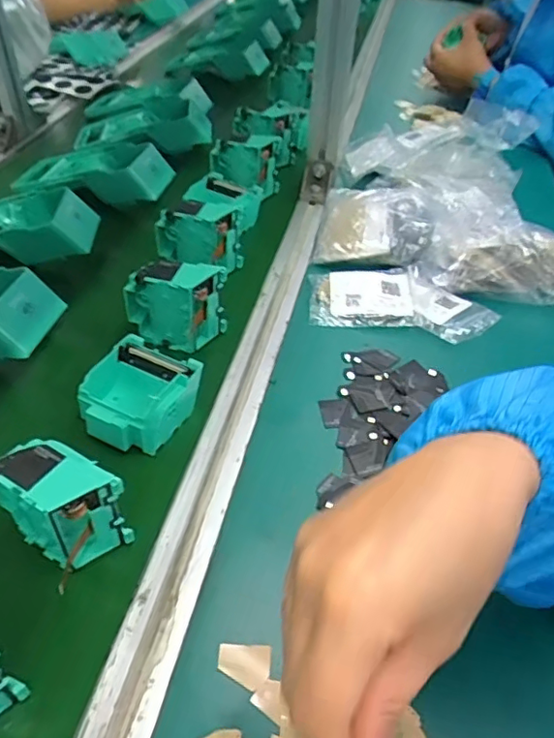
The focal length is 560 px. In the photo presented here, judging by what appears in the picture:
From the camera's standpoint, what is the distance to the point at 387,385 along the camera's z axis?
48.0 cm

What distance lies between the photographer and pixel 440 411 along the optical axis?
27.5 centimetres

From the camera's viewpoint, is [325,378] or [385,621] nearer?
[385,621]

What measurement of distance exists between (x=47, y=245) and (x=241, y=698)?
452 mm

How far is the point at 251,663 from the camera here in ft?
1.04

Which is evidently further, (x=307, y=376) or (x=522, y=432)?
(x=307, y=376)

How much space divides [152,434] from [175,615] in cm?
13.2

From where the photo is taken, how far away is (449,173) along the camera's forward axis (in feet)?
2.39

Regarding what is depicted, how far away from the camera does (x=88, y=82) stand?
909mm

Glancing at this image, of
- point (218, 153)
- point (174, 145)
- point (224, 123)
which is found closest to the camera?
point (218, 153)

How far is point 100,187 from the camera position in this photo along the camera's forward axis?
2.160ft

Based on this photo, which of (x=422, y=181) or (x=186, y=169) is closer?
(x=422, y=181)

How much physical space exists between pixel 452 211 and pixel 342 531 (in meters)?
0.52

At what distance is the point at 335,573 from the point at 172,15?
1.36m

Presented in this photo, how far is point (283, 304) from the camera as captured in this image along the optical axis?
552 millimetres

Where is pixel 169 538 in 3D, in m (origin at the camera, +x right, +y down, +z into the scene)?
(-0.071, 0.113, 0.372)

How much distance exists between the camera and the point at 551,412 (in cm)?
24.3

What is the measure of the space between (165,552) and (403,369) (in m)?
0.26

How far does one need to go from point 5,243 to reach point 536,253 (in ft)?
1.77

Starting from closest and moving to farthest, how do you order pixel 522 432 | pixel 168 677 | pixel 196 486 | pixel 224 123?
pixel 522 432, pixel 168 677, pixel 196 486, pixel 224 123

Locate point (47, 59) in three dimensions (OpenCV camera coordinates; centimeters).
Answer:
(-40.5, -54.7, 98.8)

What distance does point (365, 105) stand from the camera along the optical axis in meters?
0.95

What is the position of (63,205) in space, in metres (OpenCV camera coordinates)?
(-0.221, -0.169, 0.577)
